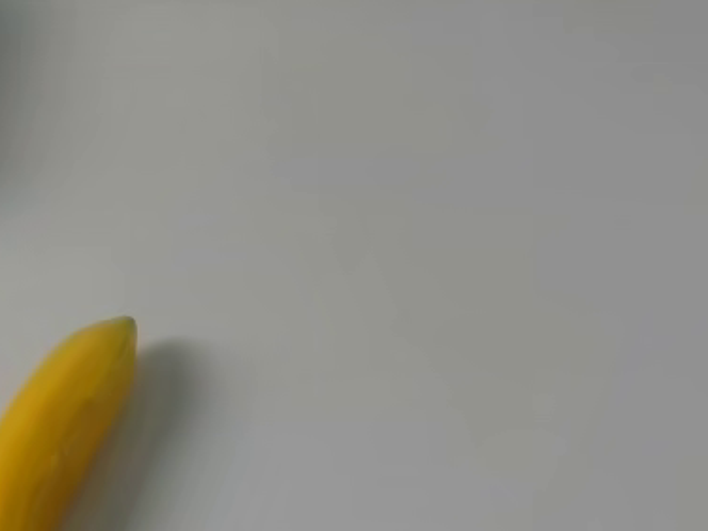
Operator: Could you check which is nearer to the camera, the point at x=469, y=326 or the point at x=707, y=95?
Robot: The point at x=469, y=326
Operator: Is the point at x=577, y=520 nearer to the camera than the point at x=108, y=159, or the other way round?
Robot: The point at x=577, y=520
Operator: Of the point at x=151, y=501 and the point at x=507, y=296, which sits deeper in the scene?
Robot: The point at x=507, y=296
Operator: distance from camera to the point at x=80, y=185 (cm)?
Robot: 53.0 centimetres
